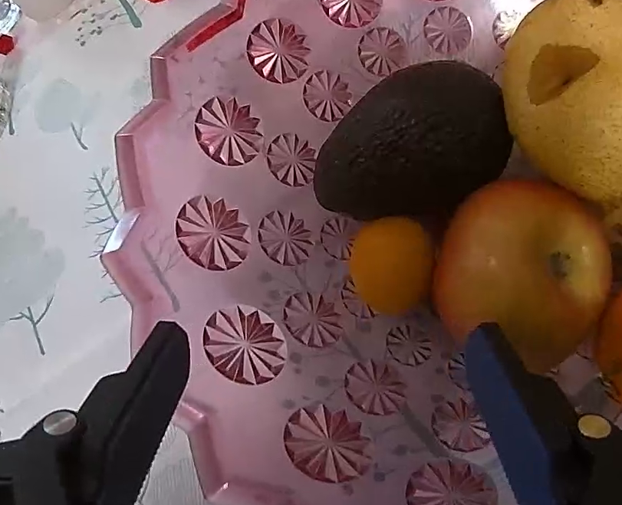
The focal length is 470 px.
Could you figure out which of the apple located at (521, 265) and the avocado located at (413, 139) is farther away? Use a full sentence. Given the apple located at (521, 265) and the avocado located at (413, 139), the farther one from the lens is the avocado.
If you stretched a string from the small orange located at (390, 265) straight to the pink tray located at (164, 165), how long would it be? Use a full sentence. The vector from the small orange located at (390, 265) to the pink tray located at (164, 165) has a length of 8.9 cm.
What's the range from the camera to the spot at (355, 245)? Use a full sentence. The picture puts the spot at (355, 245) at a depth of 16.8 cm.
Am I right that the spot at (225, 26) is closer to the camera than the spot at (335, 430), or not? nope
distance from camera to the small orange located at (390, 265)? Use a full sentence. The small orange located at (390, 265) is at a depth of 16.1 cm.
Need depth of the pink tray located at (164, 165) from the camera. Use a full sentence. The depth of the pink tray located at (164, 165) is 16.6 cm.
